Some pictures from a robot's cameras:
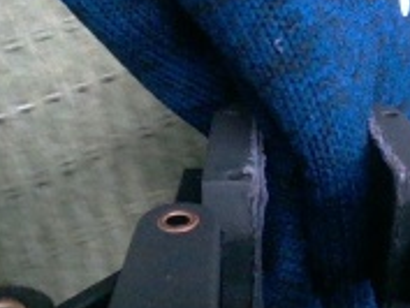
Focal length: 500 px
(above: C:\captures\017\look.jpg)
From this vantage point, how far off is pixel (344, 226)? 8.8 cm
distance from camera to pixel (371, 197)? 8.7 cm
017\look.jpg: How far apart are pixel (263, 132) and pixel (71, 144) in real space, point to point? 12.2 cm
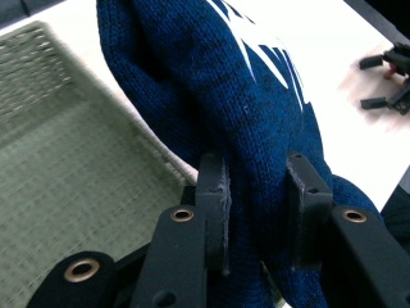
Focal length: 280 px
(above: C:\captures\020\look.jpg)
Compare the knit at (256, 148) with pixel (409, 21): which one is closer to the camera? the knit at (256, 148)
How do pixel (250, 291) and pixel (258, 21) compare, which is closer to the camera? pixel (250, 291)
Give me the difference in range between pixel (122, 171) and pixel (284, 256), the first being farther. 29.2 cm
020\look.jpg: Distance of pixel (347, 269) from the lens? 5.8 cm
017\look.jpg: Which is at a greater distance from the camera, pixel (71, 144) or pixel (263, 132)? pixel (71, 144)
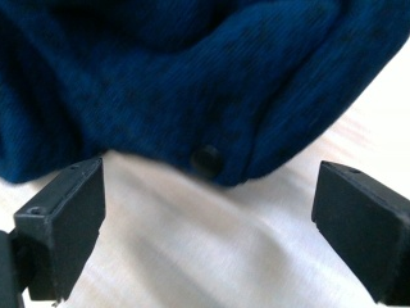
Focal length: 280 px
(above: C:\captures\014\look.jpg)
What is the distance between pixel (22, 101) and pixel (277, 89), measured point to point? 9.1 cm
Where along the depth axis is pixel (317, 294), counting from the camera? 11.4 cm
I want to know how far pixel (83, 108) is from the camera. 10.9 cm
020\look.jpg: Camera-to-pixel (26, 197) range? 35.7 cm
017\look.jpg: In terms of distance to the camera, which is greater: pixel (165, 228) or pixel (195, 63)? pixel (195, 63)
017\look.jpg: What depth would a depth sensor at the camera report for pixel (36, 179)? 19.8 cm
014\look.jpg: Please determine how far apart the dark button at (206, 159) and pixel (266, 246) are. 4.9 cm
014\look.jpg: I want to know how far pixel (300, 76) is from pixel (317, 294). 8.6 cm
